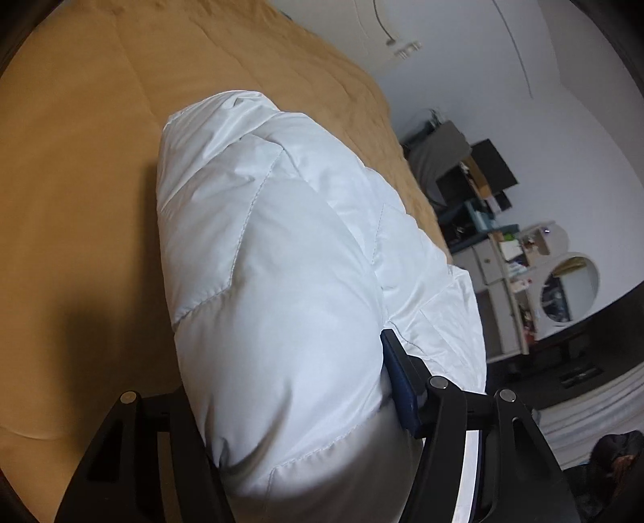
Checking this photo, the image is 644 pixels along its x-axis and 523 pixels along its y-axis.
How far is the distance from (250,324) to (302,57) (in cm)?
110.2

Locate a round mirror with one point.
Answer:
(567, 290)

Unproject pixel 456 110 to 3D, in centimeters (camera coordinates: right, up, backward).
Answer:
(121.9, 137.7, -158.9)

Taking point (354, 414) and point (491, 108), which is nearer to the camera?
point (354, 414)

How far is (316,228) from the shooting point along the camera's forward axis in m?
0.096

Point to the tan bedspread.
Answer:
(80, 169)

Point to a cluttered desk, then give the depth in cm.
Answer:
[483,201], 144.8 cm

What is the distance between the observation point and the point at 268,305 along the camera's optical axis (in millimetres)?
73

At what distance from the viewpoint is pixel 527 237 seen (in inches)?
50.49

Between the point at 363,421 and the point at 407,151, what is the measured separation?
81.17 inches

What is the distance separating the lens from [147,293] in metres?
0.160

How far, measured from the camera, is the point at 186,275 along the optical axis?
83 mm

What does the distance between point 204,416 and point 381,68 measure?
75.04 inches

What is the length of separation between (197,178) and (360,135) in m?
0.756

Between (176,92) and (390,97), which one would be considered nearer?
(176,92)

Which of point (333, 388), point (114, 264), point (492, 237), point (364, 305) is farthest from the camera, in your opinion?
point (492, 237)

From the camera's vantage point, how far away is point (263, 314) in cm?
7.1

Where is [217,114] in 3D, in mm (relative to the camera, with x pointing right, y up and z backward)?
(-54, 84, -109)

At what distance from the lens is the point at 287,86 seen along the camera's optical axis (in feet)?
1.693

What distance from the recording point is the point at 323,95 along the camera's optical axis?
0.674 m
